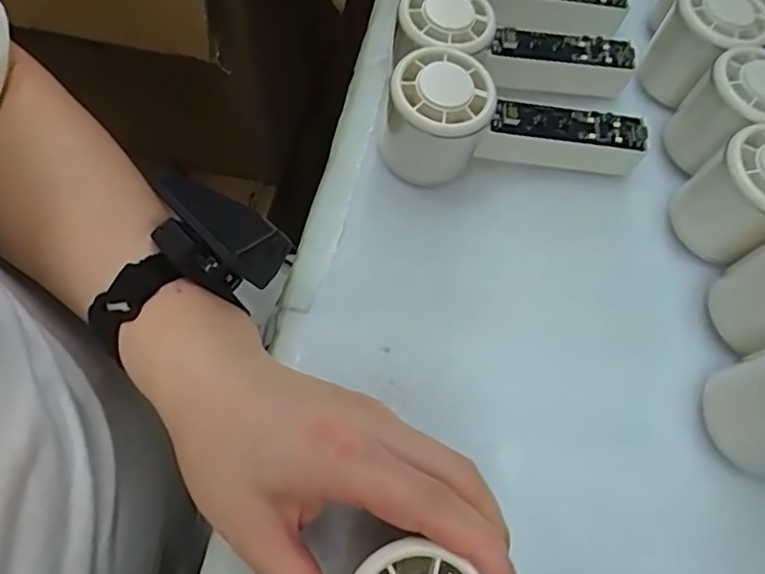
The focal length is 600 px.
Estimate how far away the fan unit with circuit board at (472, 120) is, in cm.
33.9
